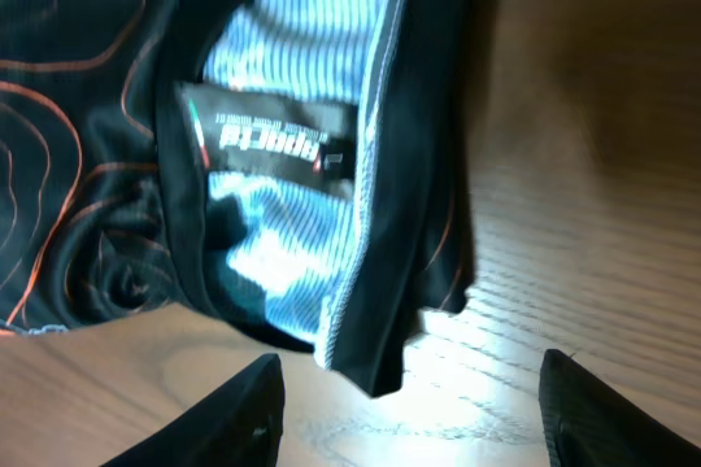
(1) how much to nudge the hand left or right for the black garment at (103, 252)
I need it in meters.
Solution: 0.129 m to the left
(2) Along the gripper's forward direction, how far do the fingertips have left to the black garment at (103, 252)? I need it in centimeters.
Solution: approximately 8.3 cm
